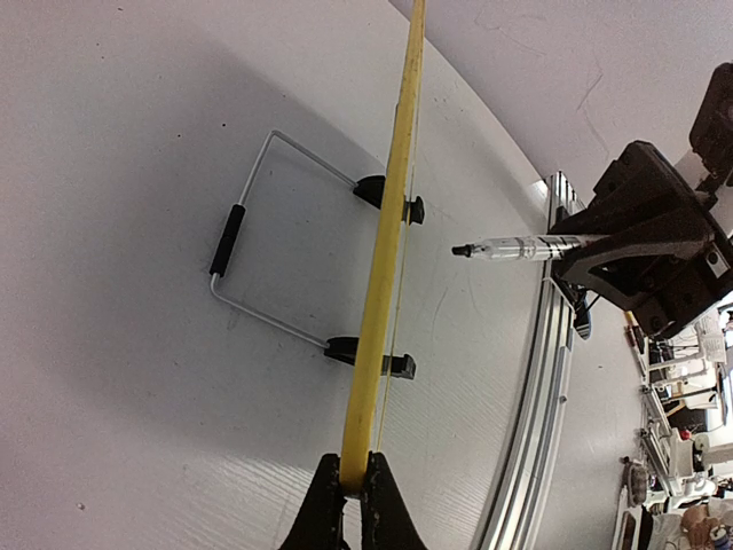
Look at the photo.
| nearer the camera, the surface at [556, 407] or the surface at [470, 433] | The surface at [470, 433] |
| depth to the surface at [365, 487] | 0.075 metres |
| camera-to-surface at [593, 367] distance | 0.573 metres |
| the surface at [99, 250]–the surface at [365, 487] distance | 0.223 metres |
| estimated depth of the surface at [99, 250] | 0.212 metres |
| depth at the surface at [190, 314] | 0.238 metres |
